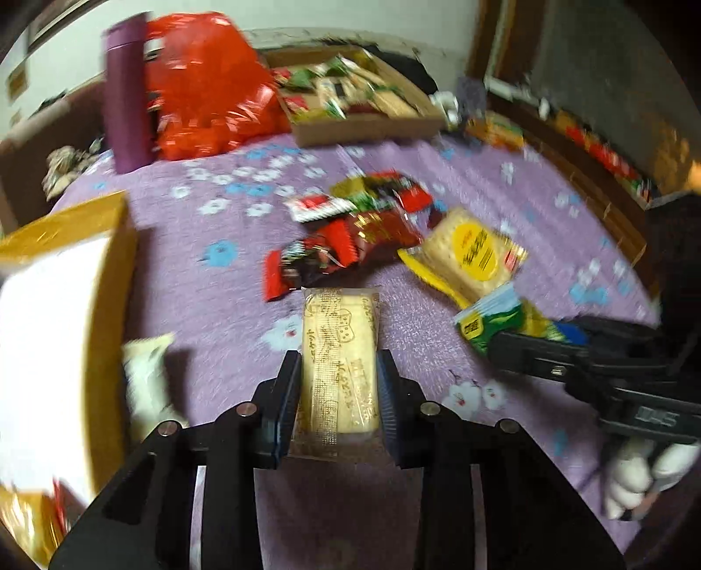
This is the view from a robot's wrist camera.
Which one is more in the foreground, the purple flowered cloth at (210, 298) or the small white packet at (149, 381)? small white packet
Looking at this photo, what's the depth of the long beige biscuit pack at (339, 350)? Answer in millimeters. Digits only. 122
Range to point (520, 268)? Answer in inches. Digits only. 8
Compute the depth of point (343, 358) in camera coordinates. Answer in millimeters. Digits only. 119
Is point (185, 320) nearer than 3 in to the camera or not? no
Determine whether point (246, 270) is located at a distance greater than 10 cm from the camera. yes
